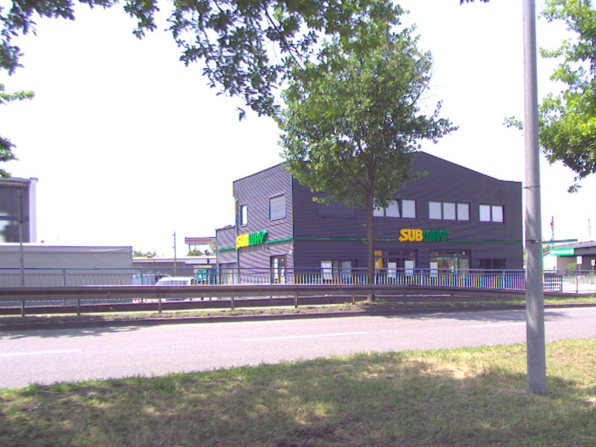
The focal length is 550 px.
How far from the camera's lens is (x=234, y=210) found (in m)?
34.1

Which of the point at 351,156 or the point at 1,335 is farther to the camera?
the point at 351,156

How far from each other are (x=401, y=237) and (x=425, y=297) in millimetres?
14257

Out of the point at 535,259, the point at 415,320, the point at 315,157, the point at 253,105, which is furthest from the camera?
the point at 315,157

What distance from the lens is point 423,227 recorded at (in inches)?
1284

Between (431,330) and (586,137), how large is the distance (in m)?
4.67

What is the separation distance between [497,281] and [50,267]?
57.7 feet

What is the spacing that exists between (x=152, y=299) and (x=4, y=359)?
913 centimetres

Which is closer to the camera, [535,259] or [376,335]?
[535,259]

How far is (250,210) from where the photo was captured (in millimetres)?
32005

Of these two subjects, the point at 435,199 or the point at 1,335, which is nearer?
the point at 1,335

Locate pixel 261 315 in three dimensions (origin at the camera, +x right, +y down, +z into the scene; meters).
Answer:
(-0.96, 2.32, 14.27)

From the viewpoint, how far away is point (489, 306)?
57.2ft

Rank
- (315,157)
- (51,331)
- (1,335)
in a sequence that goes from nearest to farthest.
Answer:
1. (1,335)
2. (51,331)
3. (315,157)

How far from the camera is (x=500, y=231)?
36.3 metres

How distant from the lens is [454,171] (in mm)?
34370

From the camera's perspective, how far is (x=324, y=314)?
48.5 feet

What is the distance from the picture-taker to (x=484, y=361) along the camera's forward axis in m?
6.72

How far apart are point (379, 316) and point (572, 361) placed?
659cm

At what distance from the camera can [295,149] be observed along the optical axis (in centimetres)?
1664

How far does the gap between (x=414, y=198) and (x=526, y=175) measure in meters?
26.9

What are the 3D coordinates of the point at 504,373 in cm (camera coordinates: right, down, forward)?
(254, 177, 655)

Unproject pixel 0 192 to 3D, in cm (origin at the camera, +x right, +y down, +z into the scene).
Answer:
(-1367, -131, 2564)
